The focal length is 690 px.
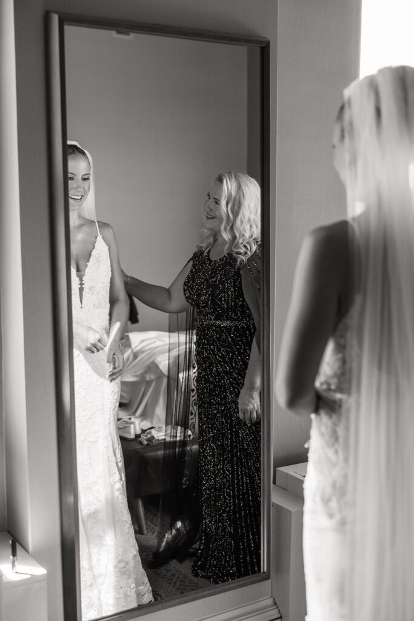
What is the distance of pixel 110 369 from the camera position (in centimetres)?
220

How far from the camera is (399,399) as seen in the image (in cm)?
150

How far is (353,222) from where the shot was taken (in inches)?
56.5

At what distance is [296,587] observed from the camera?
2580mm

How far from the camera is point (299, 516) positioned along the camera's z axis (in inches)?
102

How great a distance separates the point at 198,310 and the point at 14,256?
2.07 ft

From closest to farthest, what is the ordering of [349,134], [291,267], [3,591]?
1. [349,134]
2. [3,591]
3. [291,267]

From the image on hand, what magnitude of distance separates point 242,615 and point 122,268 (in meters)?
1.39

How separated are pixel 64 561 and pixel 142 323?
0.80 meters

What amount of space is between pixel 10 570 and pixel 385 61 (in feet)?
8.35

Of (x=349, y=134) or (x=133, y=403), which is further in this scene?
(x=133, y=403)

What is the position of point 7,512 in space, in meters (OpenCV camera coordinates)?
(-0.69, 0.70, 2.40)

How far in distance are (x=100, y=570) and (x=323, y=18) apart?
7.69ft

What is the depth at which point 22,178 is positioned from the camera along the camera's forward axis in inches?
81.4

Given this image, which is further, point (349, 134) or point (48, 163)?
point (48, 163)

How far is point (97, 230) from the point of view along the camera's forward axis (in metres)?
2.15

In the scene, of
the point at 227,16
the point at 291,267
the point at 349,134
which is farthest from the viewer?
the point at 291,267

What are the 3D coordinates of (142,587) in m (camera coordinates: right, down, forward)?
(-0.22, 0.93, 2.33)

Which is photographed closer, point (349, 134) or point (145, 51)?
point (349, 134)

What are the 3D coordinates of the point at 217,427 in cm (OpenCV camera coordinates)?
(4, 41, 243)

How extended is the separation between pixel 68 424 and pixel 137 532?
1.47 ft

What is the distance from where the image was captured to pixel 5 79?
2146 millimetres

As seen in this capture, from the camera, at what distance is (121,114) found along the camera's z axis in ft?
7.00
